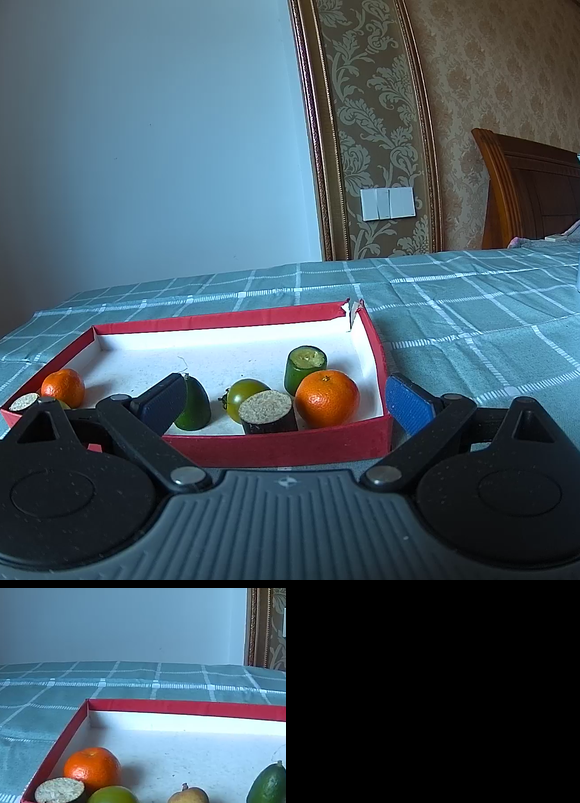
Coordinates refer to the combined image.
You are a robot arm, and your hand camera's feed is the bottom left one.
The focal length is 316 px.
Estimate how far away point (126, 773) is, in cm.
27.3
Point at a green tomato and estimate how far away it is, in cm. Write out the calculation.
Pixel: (114, 800)
Opposite edges: (90, 797), (138, 802)
Size in pixels = √((138 - 90)² + (802 - 797)²) = 48 px
Physical size ≈ 3.1 cm
Distance = focal length · physical size / size in pixels = 316 · 3.1 / 48 = 20.4 cm
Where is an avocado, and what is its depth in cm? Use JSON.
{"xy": [268, 790], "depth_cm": 21.1}
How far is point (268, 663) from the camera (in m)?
0.850
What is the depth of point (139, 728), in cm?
34.9
